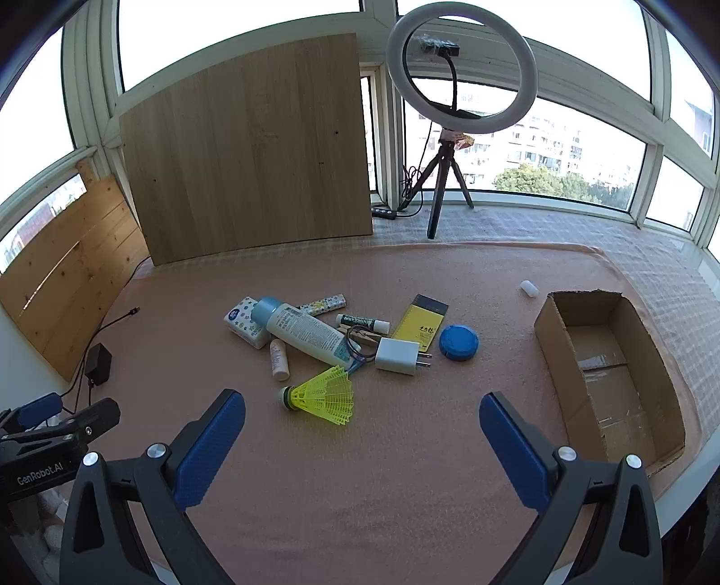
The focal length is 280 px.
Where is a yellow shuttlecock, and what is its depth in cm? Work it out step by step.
Location: (325, 396)
Endpoints: (311, 378), (330, 422)
Span in pixels = √((330 - 311)² + (422 - 378)²) = 48 px
Real span ≈ 4.9 cm
Depth = focal length × real span / span in pixels = 280 × 4.9 / 48 = 28.6 cm
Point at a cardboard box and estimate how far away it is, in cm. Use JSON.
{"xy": [547, 333], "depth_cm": 29.5}
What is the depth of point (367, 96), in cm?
44.8
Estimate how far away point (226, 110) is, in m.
0.366
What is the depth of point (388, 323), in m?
0.353
